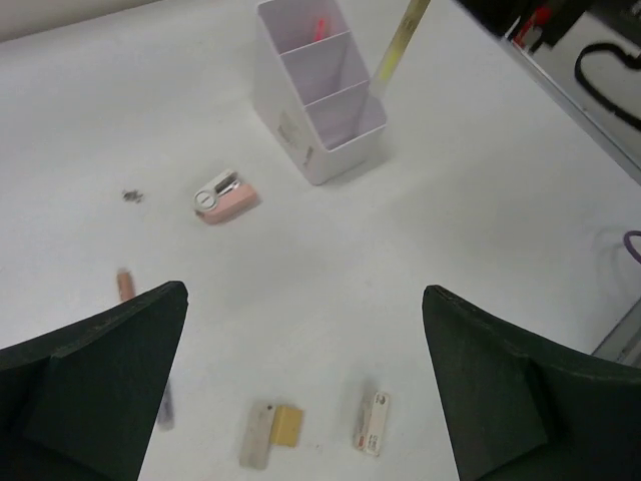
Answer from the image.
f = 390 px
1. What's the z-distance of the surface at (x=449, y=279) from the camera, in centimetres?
Around 45.3 cm.
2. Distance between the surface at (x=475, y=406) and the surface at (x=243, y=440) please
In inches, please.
Roughly 11.9 in in a straight line.
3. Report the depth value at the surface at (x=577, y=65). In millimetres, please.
It's roughly 647 mm from the lens.
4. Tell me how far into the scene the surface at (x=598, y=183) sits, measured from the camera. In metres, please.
Around 0.560 m.
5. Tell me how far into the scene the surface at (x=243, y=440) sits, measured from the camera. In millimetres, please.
It's roughly 349 mm from the lens.
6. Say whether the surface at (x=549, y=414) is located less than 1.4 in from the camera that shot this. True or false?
false
